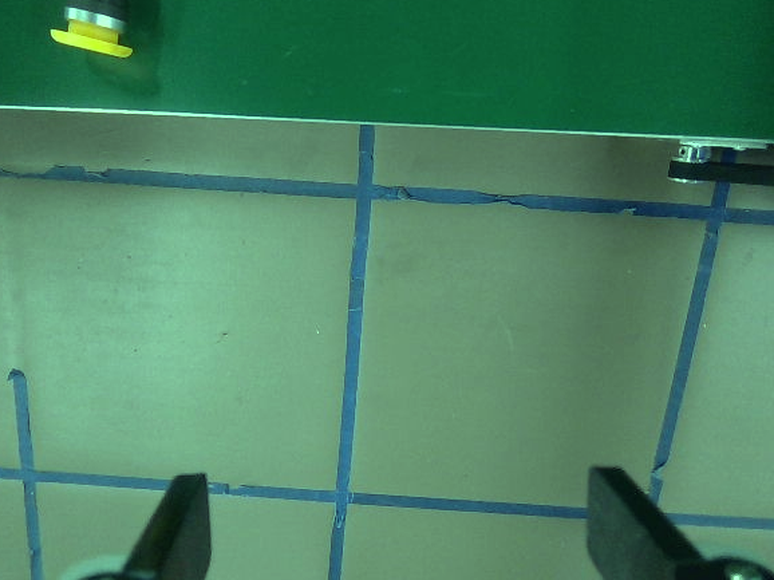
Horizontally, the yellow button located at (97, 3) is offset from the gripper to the left.
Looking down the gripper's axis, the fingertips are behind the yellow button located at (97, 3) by 175 mm.
